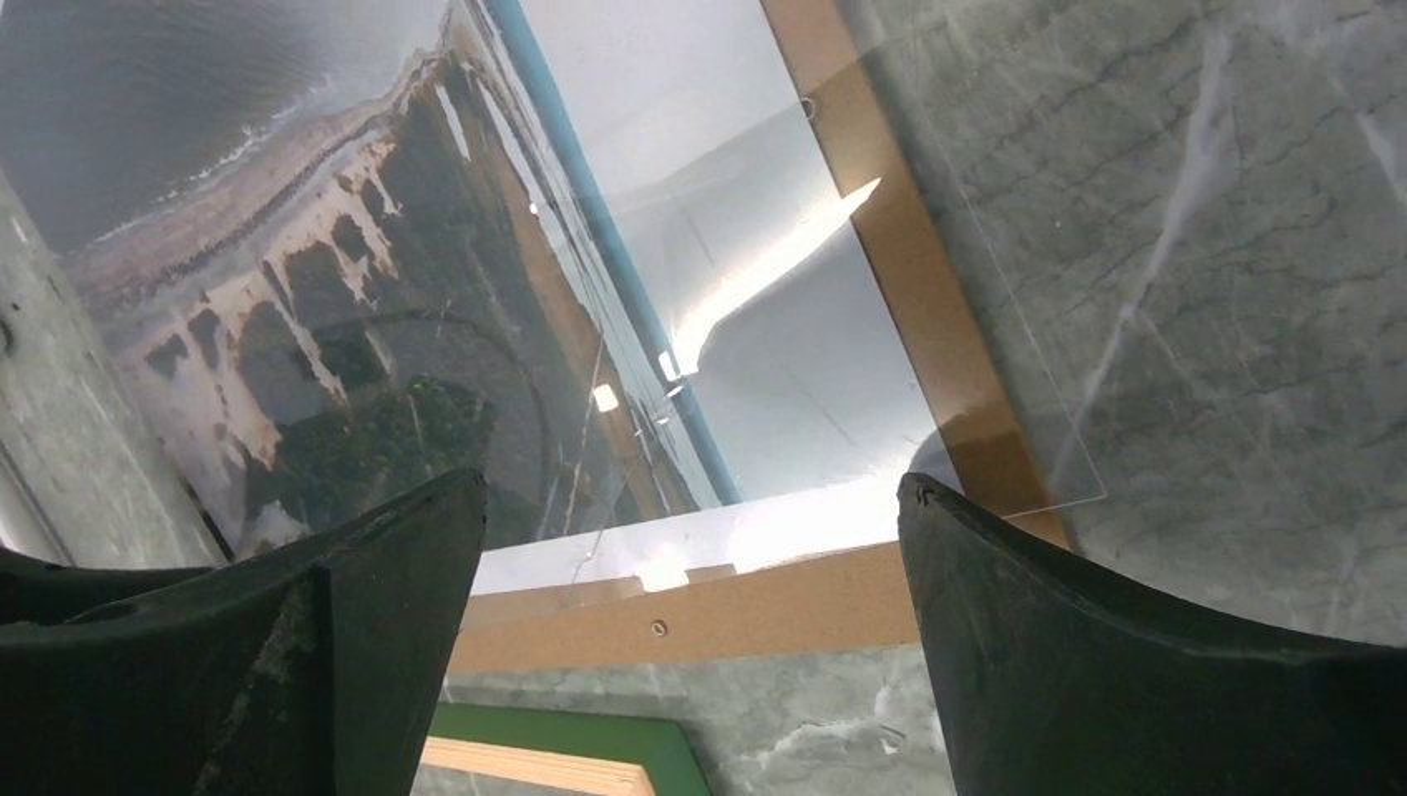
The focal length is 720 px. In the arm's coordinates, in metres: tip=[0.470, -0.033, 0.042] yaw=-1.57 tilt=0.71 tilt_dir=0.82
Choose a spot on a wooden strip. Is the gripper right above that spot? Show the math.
Wooden strip: pixel (555, 763)
Going straight down, the gripper lands at: (755, 434)
Offset right in the image ≈ -0.069 m
Offset up in the image ≈ -0.141 m
Image right, in the arm's axes = (cos(yaw), sin(yaw)) = (cos(-1.57), sin(-1.57)) = (0.001, -1.000)
Image up, in the arm's axes = (-sin(yaw), cos(yaw)) = (1.000, 0.001)
Move = offset right · image right + offset up · image up = -0.069 · (0.001, -1.000) + (-0.141) · (1.000, 0.001) = (-0.141, 0.069) m
New position = tip + move = (0.470, -0.033) + (-0.141, 0.069) = (0.329, 0.036) m
Length of the move = √((-0.141)² + 0.069²) = 0.157 m
Lined up (within 0.02 m)? 0.157 ≥ 0.02, so no
